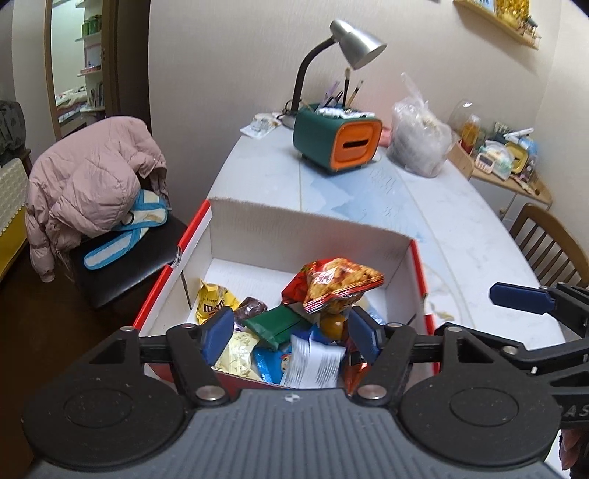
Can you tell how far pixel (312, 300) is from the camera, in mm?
Its depth is about 285 millimetres.

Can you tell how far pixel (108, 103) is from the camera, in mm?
Its depth is about 1878 millimetres.

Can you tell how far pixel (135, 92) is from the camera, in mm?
Its depth is about 1928 millimetres.

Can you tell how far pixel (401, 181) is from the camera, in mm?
Its depth is about 694 millimetres.

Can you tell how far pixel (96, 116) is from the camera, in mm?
Its depth is about 2065 millimetres.

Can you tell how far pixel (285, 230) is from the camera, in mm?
Its depth is about 359 millimetres.

